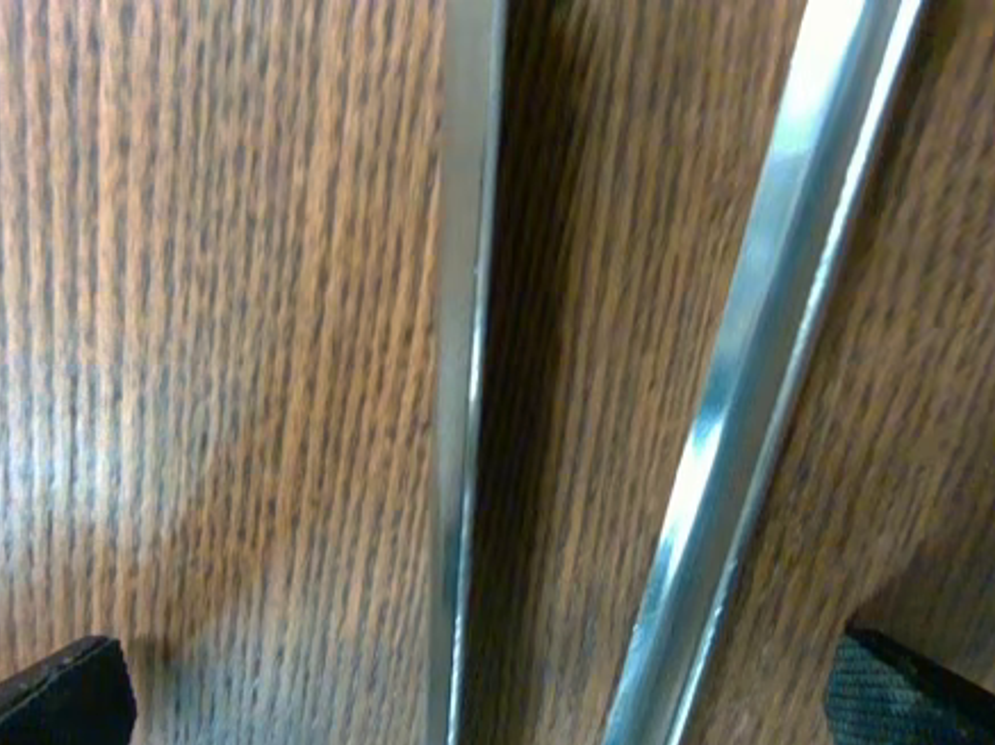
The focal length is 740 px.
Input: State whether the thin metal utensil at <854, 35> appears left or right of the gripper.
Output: Right for the thin metal utensil at <854, 35>.
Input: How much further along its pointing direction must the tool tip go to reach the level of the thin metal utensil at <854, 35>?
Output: Close to 0.8 centimetres.
